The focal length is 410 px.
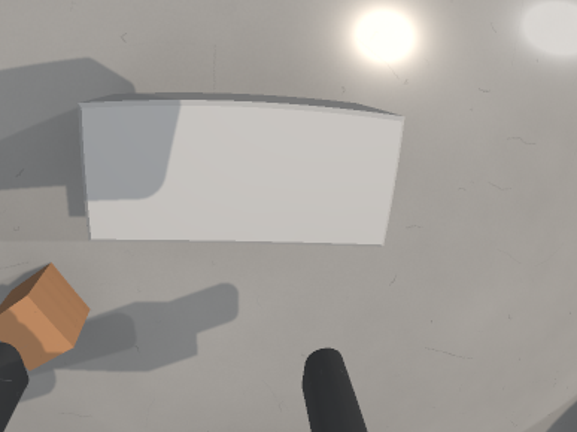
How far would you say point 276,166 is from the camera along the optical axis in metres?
0.082

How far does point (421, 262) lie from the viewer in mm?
138

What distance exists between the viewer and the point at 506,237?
0.142 m

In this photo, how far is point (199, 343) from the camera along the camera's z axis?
0.134 meters

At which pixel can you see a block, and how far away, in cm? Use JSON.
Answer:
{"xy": [41, 318], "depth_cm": 9.8}

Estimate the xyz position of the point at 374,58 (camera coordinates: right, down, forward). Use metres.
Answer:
(0.026, -0.046, 0.111)

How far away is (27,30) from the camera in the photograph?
0.090 metres

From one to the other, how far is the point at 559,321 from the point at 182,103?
19.3 cm

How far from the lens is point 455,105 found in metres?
0.120

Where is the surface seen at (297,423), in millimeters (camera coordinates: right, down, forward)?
(6, 87, 157)

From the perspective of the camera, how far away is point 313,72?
0.361ft

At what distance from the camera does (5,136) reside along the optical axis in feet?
0.322
